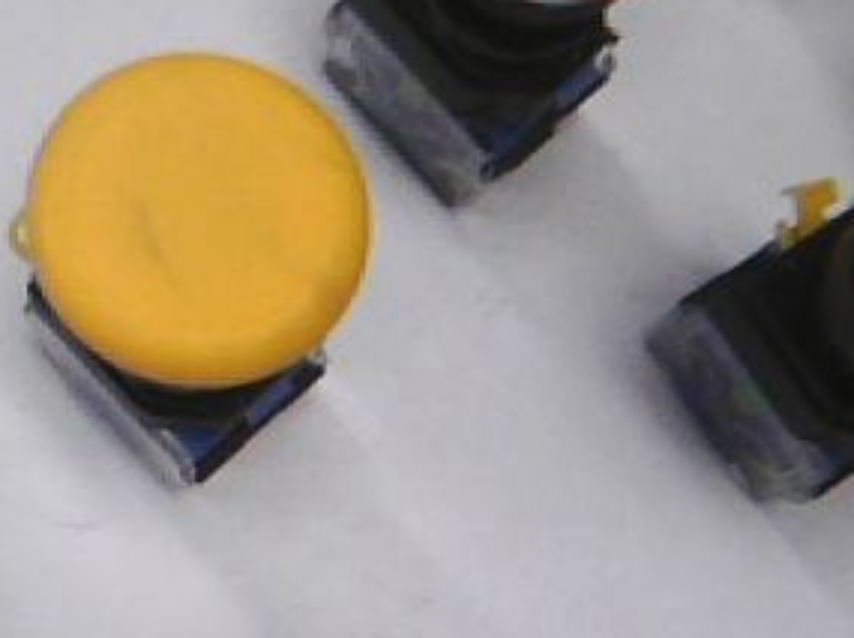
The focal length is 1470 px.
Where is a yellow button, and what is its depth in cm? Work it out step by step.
Position in the image: (193, 232)
Opposite edges: (77, 99), (318, 341)
Size in the image = √((318 − 77)² + (341 − 99)²) = 342 px
True size ≈ 3.7 cm
Depth = focal length × true size / size in the image = 1470 × 3.7 / 342 = 15.9 cm
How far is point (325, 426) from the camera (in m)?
0.235
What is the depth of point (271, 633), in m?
0.228
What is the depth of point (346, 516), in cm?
23.3
